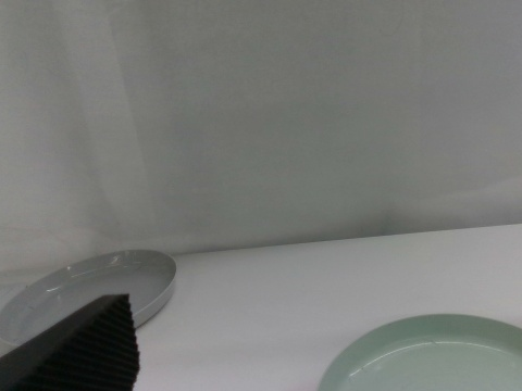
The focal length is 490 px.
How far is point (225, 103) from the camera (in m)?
0.579
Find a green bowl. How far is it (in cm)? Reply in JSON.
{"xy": [442, 353], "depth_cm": 39.6}
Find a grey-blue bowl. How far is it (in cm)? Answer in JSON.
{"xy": [83, 292], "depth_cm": 59.0}
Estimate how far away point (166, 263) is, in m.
0.601
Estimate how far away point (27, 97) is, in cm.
57.9
